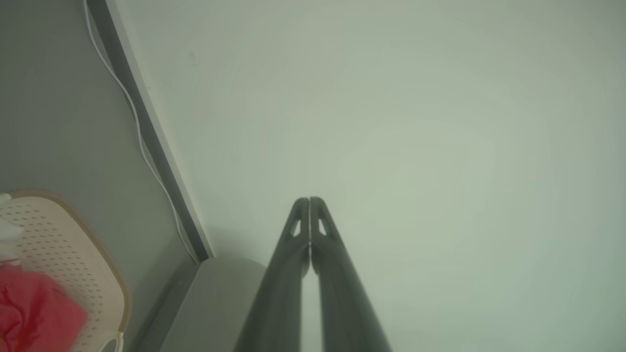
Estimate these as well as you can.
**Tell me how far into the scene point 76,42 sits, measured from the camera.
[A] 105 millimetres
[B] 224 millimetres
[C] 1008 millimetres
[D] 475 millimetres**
D

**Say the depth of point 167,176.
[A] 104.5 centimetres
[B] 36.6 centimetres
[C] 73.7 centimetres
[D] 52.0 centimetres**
C

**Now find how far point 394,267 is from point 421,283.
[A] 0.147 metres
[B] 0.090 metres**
A

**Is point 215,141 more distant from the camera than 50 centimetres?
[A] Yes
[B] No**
A

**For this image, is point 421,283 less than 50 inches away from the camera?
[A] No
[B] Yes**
B

